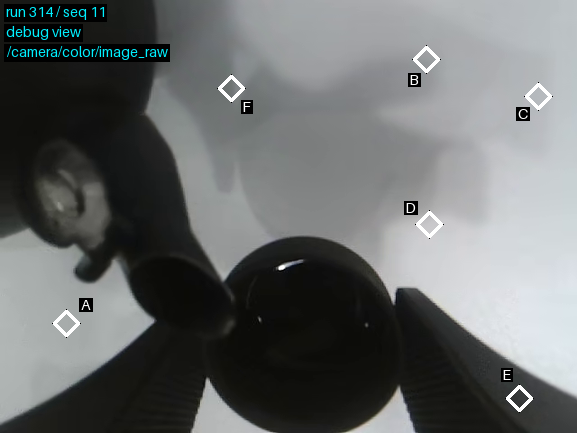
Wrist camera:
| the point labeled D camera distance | 7.2 in |
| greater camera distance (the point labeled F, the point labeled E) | the point labeled F |
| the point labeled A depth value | 8.0 in |
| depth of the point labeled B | 6.9 in |
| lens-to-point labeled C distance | 6.9 in |
